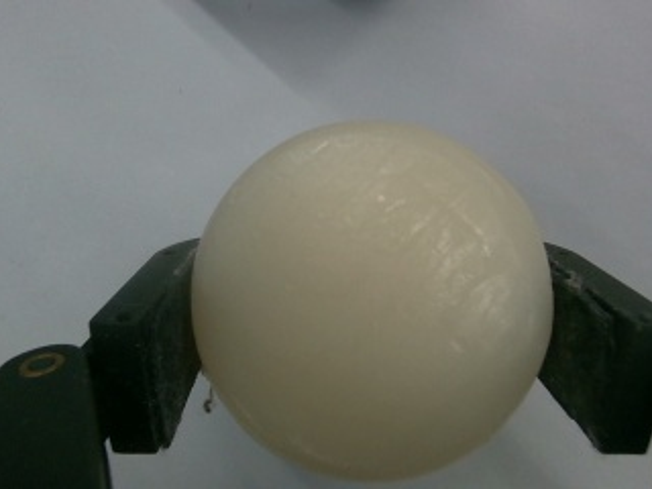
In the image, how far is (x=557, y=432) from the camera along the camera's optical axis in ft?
0.424

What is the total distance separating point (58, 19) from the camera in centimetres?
16.8

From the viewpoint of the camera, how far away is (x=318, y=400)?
0.073 meters

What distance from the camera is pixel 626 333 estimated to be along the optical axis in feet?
0.225

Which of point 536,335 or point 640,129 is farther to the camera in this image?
point 640,129

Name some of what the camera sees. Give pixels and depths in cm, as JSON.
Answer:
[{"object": "cream ball", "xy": [373, 300], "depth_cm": 7.2}]

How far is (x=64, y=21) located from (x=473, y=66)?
0.154 m

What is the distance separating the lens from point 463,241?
0.074 m

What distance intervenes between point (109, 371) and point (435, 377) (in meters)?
0.051

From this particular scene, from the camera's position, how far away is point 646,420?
0.071 metres

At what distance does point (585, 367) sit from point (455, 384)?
25mm

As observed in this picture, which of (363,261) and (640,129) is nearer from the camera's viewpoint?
(363,261)

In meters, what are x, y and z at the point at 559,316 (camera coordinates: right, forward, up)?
(0.044, 0.083, -0.014)

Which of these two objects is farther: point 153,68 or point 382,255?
point 153,68

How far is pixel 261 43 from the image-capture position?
0.160m

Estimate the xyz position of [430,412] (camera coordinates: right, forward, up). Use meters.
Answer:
(0.017, 0.071, -0.027)

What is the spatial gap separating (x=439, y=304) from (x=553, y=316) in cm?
2.8

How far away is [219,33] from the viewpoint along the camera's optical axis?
0.531 feet
